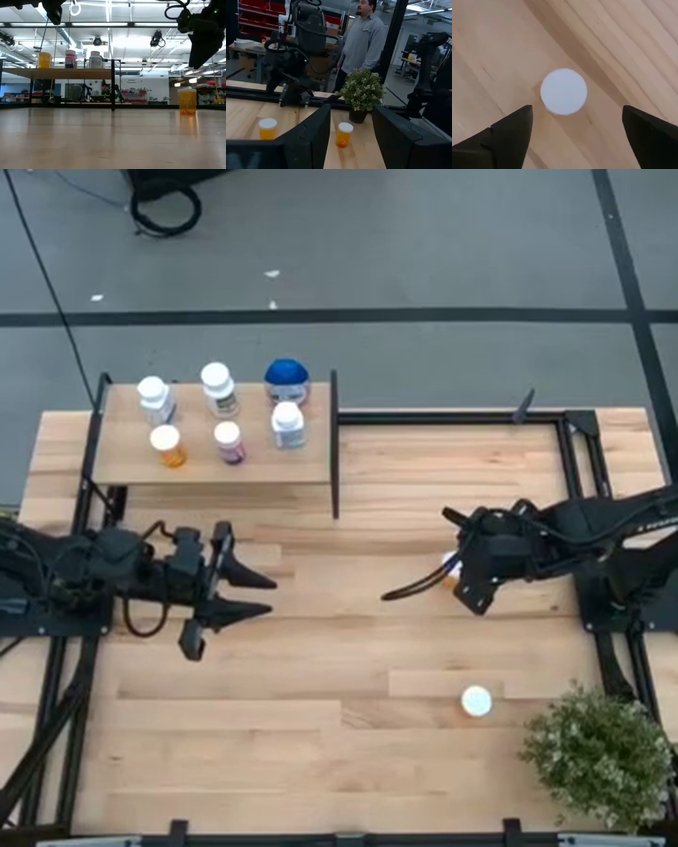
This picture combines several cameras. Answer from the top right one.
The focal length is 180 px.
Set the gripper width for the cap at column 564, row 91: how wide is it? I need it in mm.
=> 45 millimeters
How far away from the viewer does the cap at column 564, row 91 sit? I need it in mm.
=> 170 millimeters
